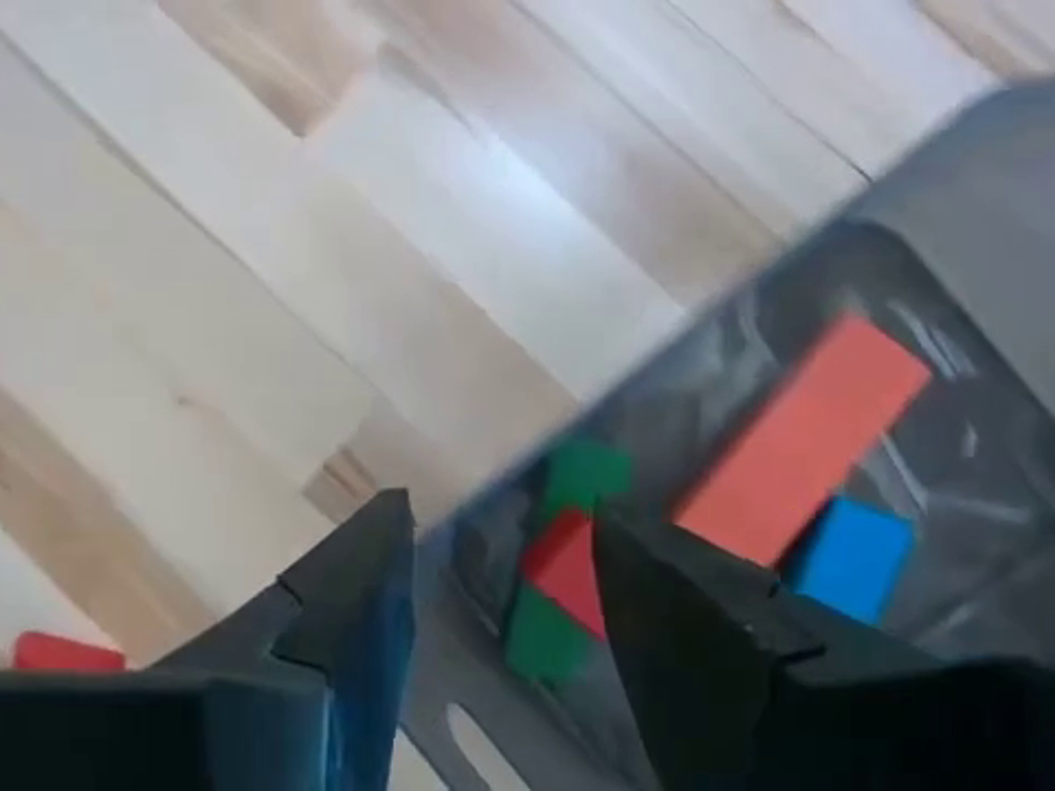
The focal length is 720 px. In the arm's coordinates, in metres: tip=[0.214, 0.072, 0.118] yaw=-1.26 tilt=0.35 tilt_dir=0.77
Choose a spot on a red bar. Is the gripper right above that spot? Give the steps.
Red bar: pixel (807, 436)
Where the gripper would land: (532, 440)
Gap right in the image ≈ 0.079 m
Gap up in the image ≈ 0.004 m
Image right, in the arm's axes = (cos(yaw), sin(yaw)) = (cos(-1.26), sin(-1.26)) = (0.306, -0.952)
Image up, in the arm's axes = (-sin(yaw), cos(yaw)) = (0.952, 0.306)
Move = gap right × image right + gap up × image up = 0.079 × (0.306, -0.952) + 0.004 × (0.952, 0.306) = (0.028, -0.074) m
Goal = tip + move = (0.214, 0.072) + (0.028, -0.074) = (0.242, -0.002) m
Length of the move = √(0.028² + (-0.074)²) = 0.079 m
Lined up (within 0.02 m)? 0.079 ≥ 0.02, so no
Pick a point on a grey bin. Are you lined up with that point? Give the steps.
Grey bin: pixel (957, 242)
Where the gripper would land: (532, 440)
Gap right in the image ≈ 0.128 m
Gap up in the image ≈ 0.061 m
Image right, in the arm's axes = (cos(yaw), sin(yaw)) = (cos(-1.26), sin(-1.26)) = (0.306, -0.952)
Image up, in the arm's axes = (-sin(yaw), cos(yaw)) = (0.952, 0.306)
Move = gap right × image right + gap up × image up = 0.128 × (0.306, -0.952) + 0.061 × (0.952, 0.306) = (0.097, -0.103) m
Goal = tip + move = (0.214, 0.072) + (0.097, -0.103) = (0.311, -0.031) m
Length of the move = √(0.097² + (-0.103)²) = 0.141 m
Lined up (within 0.02 m)? 0.141 ≥ 0.02, so no
